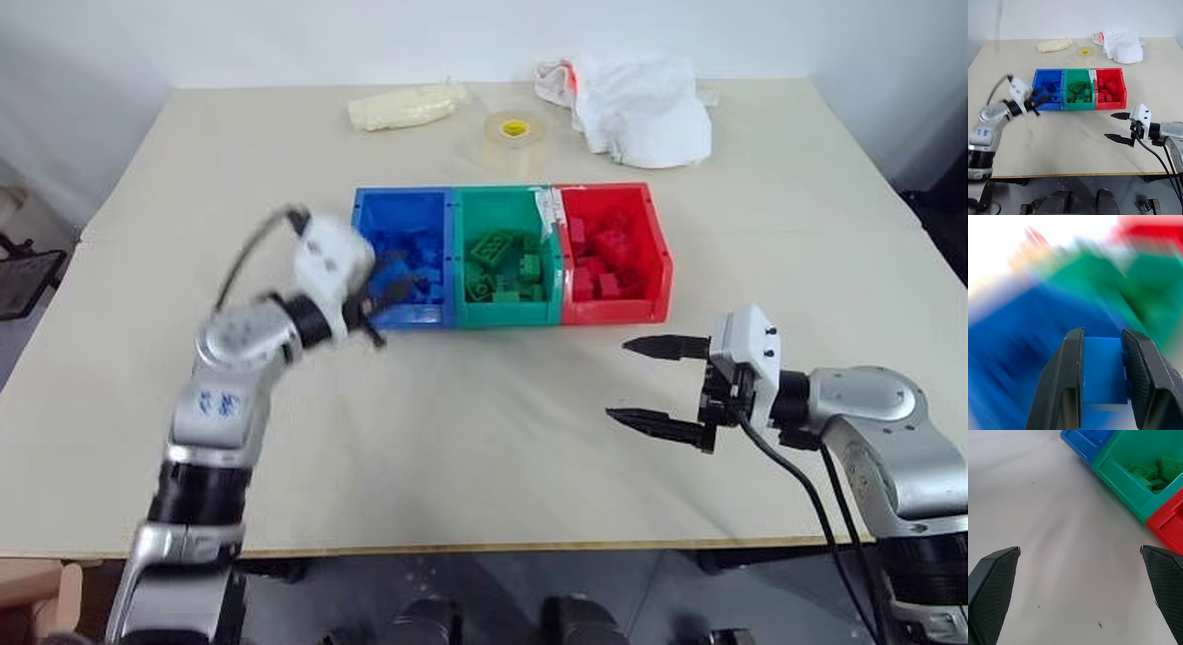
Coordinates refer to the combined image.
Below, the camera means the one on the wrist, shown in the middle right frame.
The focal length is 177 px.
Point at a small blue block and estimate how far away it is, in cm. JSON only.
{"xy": [1102, 372], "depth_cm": 8.1}
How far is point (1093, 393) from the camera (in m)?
0.076
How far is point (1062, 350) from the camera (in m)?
0.069
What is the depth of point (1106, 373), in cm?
8.0
